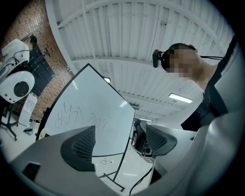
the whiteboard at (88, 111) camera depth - 50 cm
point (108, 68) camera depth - 194 cm
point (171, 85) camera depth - 170 cm
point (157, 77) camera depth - 166 cm
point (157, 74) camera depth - 159 cm
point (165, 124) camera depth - 376 cm
